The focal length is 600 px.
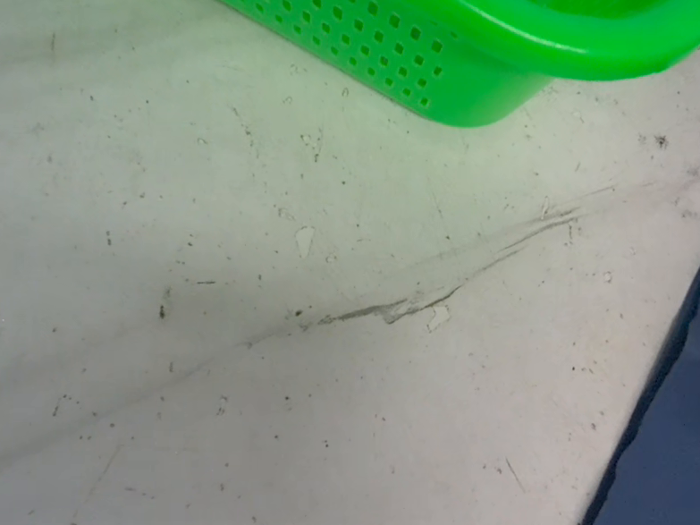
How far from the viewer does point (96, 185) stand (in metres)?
0.221

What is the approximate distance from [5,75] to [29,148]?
2.6 centimetres

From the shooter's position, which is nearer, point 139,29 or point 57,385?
point 57,385

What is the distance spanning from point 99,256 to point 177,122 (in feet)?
0.175

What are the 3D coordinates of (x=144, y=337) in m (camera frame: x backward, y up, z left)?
(-0.207, -0.024, 0.065)

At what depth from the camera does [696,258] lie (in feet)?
0.819

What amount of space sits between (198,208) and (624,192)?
17.5 cm

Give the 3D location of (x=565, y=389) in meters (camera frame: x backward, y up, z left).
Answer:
(-0.221, -0.046, -0.084)

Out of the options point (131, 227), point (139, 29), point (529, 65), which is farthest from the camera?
point (139, 29)

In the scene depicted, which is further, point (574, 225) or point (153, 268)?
point (574, 225)

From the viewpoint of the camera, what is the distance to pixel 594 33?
5.90 inches

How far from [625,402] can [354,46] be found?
0.161 meters

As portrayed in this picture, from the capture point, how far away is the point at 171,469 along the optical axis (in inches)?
7.65

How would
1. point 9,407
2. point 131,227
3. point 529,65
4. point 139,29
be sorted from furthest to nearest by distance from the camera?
point 139,29
point 131,227
point 9,407
point 529,65

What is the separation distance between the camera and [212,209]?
22.4cm

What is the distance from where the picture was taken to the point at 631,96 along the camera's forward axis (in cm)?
27.1

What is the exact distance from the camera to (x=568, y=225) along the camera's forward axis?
9.61 inches

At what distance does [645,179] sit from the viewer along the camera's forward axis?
0.258 meters

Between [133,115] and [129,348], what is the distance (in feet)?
0.258

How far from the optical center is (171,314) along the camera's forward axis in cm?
21.0

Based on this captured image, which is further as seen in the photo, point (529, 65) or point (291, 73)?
point (291, 73)

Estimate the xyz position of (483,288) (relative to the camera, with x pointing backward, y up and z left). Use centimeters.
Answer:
(-22.9, -1.0, -5.2)

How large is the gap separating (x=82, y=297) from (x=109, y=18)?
0.326 ft
